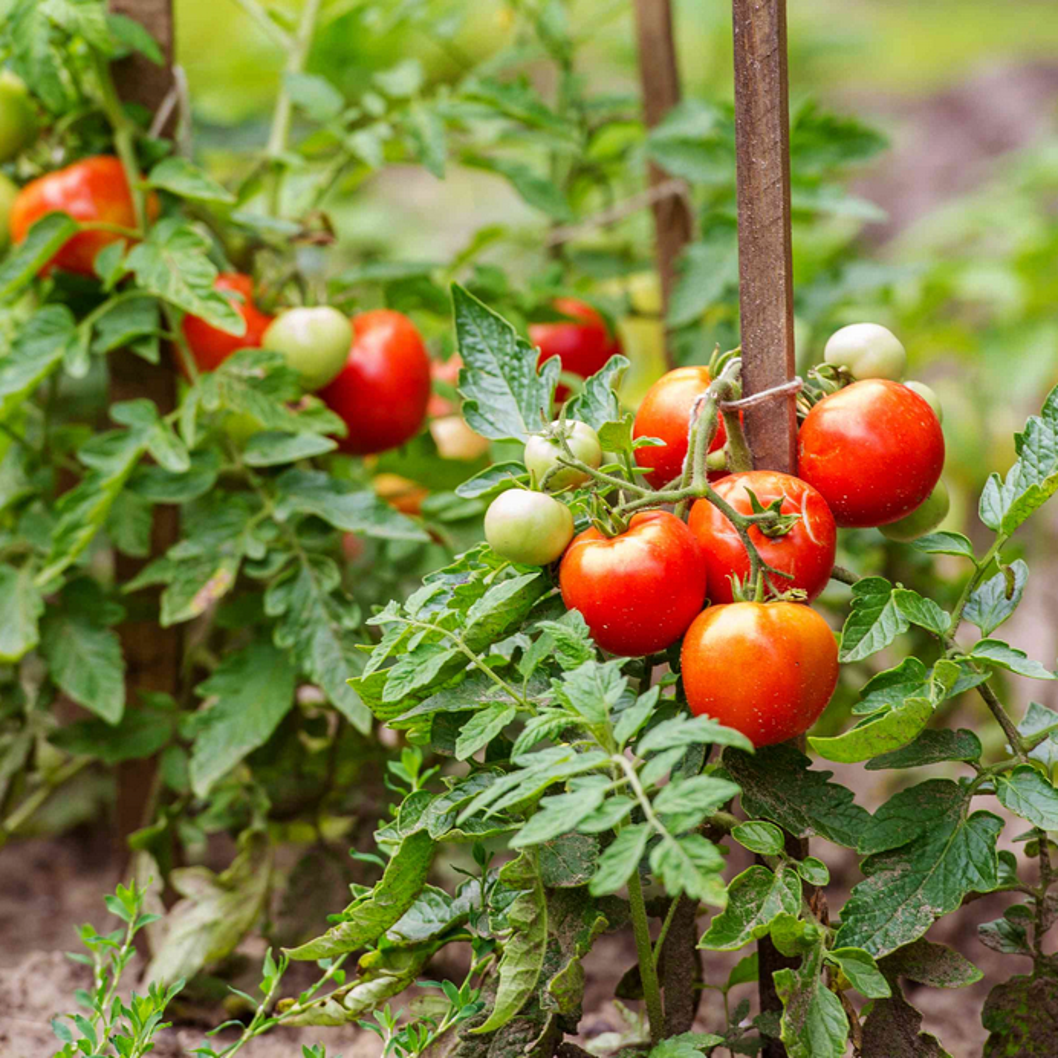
- Ignore everything else; how wide is the unripe green tomato seen at column 528, row 526? Report lengths in meters. Just the number.
= 0.038
- Between the pale green tomato seen at column 312, row 343 and the ripe red tomato seen at column 760, row 668, which is further from where the shot was taken?
= pale green tomato
- How much distance separates the camera from the unripe green tomato seen at column 528, row 526? Report lengths in meters. Just the number.
= 0.715
- Find the true width of the ripe red tomato seen at column 760, row 668. Report lengths in meters. Just the number.
= 0.067
- How far back from the lens is the tomato leaf seen at column 918, row 866? Report lengths in meters. Just the number.
= 0.729
- Edge to edge, how wide is the pale green tomato seen at column 312, row 343? Report lengths in meters. Just the number.
= 0.044
- Is the tomato leaf seen at column 918, row 866 more than 0.03 meters in width?
= Yes.
